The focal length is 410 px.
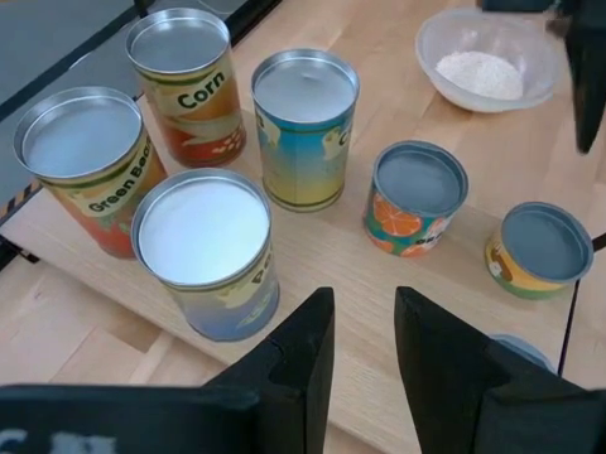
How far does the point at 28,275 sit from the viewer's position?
0.35 metres

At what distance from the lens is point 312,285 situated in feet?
0.99

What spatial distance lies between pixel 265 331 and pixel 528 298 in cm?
19.6

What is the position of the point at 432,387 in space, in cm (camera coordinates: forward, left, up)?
(7.6, -2.5, -3.1)

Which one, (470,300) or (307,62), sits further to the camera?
(470,300)

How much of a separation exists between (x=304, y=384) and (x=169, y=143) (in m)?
0.30

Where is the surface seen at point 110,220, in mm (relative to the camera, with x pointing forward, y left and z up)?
(256, 118, 4)

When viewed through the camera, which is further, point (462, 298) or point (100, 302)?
point (100, 302)

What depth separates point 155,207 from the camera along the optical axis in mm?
213

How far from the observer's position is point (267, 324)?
0.28m

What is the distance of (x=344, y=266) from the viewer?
0.31m

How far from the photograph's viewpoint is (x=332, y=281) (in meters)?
0.30

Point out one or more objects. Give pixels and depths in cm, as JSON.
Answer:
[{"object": "white-topped can", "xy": [203, 250], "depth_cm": 20.0}]

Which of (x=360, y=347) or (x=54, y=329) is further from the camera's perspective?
(x=54, y=329)

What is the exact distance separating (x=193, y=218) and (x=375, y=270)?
0.15m

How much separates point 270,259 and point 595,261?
318mm

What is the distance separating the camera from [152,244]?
20.2 centimetres

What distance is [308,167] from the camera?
27.7 cm
